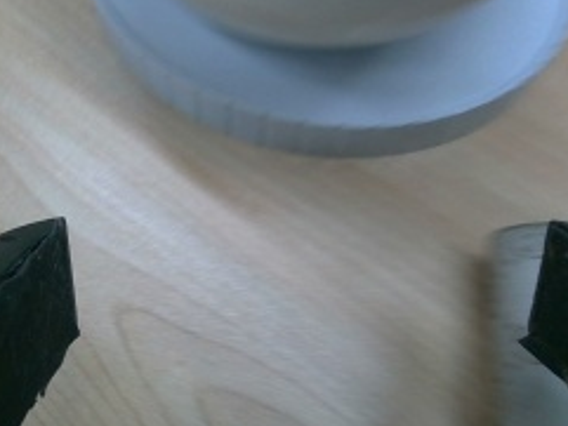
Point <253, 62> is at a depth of 14.7 centimeters.
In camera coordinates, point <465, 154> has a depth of 15.6 centimeters.
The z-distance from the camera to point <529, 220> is 14.8 centimeters.
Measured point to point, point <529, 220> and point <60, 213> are 13.0 centimeters apart.
